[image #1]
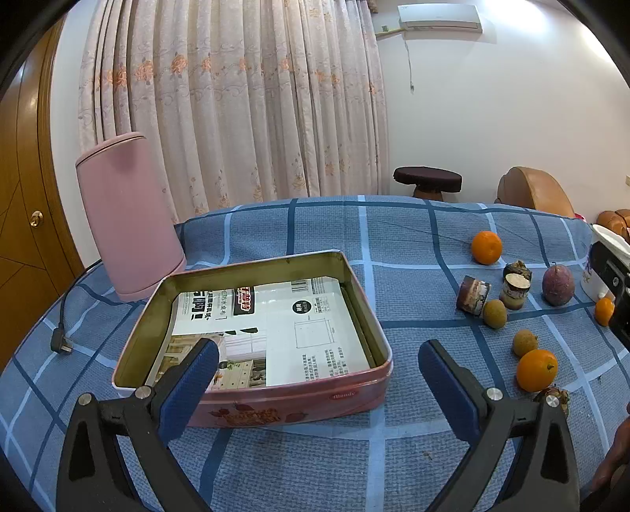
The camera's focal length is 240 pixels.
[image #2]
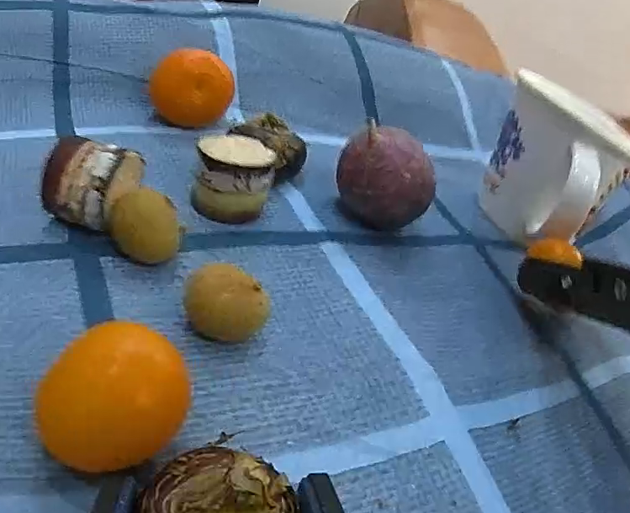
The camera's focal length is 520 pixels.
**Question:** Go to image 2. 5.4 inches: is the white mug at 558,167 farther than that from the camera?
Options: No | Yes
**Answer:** Yes

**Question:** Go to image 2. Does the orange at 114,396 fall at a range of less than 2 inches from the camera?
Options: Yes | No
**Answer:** No

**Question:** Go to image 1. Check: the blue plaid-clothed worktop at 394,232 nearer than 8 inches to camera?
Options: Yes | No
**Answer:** No

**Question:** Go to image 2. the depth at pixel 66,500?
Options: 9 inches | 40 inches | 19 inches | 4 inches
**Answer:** 4 inches

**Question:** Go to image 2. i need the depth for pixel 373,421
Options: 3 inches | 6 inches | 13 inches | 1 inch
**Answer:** 6 inches

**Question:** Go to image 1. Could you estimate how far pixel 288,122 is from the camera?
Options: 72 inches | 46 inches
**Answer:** 46 inches

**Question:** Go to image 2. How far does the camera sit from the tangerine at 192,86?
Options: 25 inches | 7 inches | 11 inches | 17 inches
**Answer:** 11 inches

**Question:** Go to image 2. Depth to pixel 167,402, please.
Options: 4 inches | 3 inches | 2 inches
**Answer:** 4 inches

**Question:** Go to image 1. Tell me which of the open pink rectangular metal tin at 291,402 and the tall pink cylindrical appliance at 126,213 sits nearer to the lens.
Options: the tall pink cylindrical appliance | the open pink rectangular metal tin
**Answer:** the open pink rectangular metal tin

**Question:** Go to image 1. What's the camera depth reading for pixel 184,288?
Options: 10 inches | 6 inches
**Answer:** 10 inches

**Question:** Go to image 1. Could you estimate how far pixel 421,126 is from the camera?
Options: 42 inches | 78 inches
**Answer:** 78 inches

